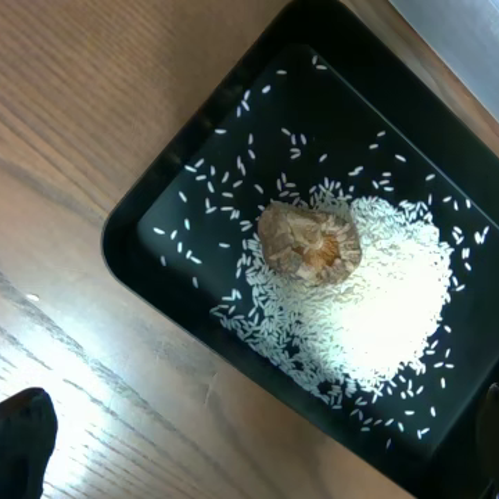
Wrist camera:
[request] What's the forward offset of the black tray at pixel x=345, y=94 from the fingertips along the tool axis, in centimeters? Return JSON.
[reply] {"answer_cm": 22.6}
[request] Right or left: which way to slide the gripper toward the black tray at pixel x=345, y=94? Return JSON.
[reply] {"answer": "right"}
